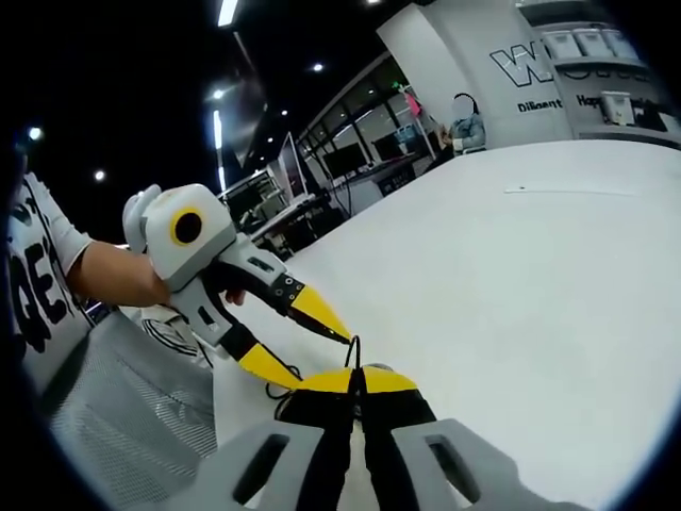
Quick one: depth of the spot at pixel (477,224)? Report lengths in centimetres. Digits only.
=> 29.7
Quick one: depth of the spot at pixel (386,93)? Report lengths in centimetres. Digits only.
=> 277.6
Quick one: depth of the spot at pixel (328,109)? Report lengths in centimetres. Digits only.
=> 367.9
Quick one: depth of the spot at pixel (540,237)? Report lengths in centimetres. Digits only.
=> 19.3
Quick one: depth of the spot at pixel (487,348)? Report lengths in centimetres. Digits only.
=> 13.1
